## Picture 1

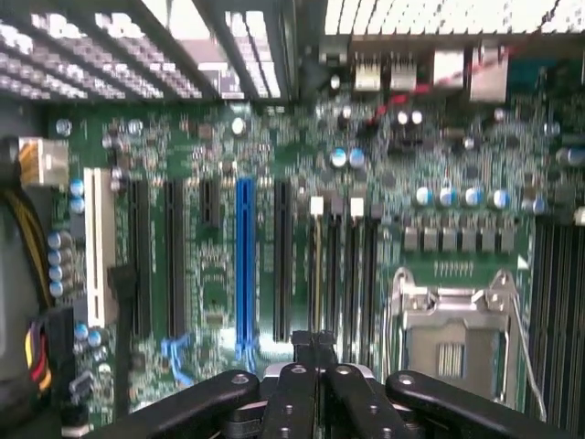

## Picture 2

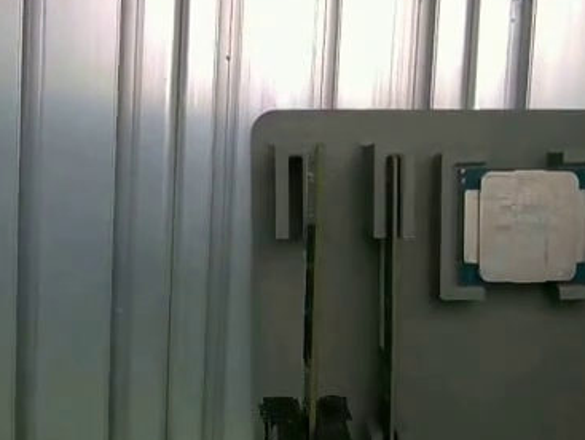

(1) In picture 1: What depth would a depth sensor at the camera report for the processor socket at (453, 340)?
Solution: The processor socket at (453, 340) sits about 20.2 cm away.
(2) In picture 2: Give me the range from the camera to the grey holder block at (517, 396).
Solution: I'd say 25.9 cm.
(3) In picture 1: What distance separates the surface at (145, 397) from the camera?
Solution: About 21.4 cm.
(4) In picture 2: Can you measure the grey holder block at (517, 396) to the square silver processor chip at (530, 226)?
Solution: ~7.2 cm
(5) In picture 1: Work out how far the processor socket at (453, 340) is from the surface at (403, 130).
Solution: Roughly 12.1 cm.
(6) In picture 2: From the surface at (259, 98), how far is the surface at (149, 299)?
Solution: ~9.4 cm
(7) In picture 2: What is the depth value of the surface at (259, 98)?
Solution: Roughly 25.7 cm from the viewpoint.
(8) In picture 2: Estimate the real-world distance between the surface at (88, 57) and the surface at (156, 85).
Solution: I'd say 3.0 cm.
